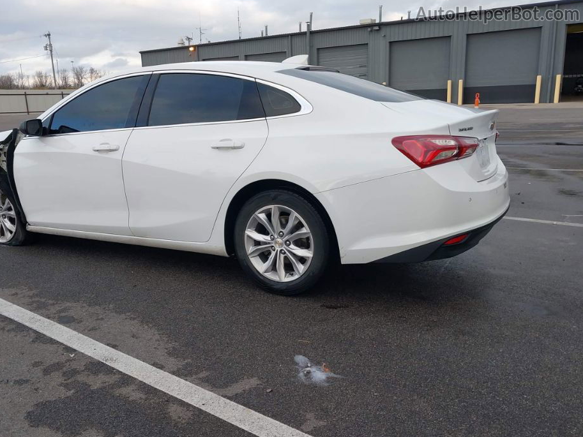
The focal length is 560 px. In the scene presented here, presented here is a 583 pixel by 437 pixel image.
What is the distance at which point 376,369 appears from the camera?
3.05 meters

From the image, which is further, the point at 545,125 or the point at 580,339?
the point at 545,125

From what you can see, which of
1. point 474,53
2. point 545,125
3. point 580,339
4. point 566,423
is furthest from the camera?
point 474,53

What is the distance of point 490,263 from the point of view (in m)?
4.77

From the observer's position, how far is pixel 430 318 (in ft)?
12.1

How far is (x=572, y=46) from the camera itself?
48611 mm

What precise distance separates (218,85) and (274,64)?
0.54 meters

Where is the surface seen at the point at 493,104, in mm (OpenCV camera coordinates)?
(12852, -7261, 36038)

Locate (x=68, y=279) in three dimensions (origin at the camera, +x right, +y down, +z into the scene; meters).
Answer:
(-1.86, 0.51, 4.59)

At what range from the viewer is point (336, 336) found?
11.3 feet

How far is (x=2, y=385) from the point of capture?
9.58ft

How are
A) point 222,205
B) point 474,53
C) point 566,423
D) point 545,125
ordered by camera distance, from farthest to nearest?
point 474,53 → point 545,125 → point 222,205 → point 566,423

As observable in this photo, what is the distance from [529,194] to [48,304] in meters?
6.21

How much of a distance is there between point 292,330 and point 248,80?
1.88 m

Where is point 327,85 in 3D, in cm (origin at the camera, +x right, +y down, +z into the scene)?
(26, -96, 406)

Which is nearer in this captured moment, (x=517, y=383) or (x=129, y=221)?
(x=517, y=383)

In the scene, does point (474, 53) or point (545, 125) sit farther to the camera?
point (474, 53)

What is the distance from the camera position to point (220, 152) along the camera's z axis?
406cm

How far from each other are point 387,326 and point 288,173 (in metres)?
1.19

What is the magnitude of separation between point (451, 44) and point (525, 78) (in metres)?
5.09

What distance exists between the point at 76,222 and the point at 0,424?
2590 mm

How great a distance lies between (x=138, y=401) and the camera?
2.75m

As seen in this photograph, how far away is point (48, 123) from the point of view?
5.06 metres
